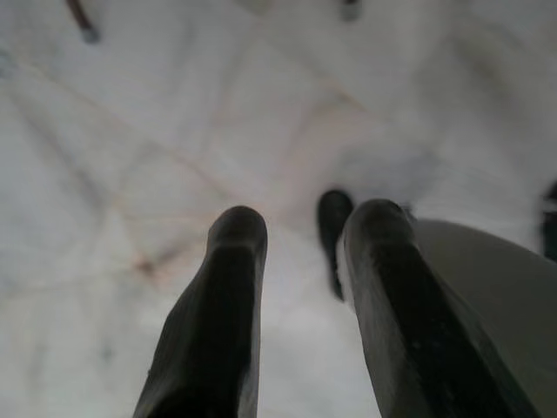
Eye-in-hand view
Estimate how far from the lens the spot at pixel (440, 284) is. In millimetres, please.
69 mm
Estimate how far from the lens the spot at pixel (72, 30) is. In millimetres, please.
584 mm
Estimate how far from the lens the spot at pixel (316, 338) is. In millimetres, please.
607 mm
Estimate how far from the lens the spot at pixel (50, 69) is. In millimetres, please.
601 mm
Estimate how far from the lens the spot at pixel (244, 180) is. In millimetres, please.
592 mm
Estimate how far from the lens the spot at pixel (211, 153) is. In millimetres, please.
594 mm
